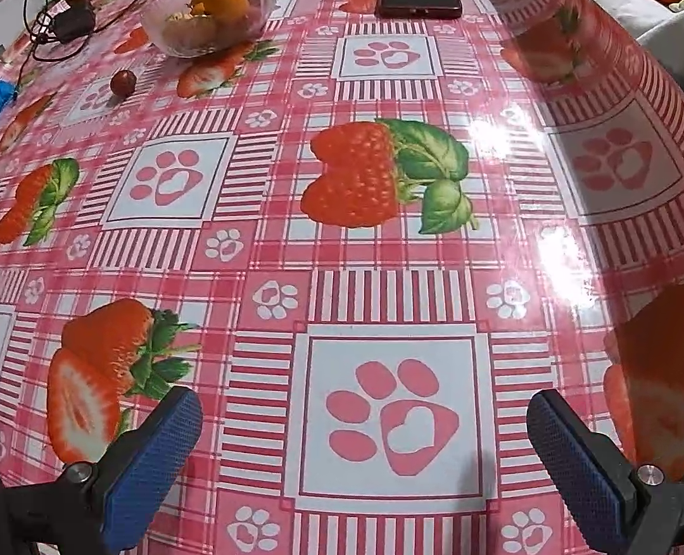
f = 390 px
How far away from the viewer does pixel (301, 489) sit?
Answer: About 12.4 centimetres.
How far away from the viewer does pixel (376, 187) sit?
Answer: About 18.6 centimetres.
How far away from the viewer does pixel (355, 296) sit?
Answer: About 16.0 centimetres.
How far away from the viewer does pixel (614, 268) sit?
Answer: About 14.7 centimetres.
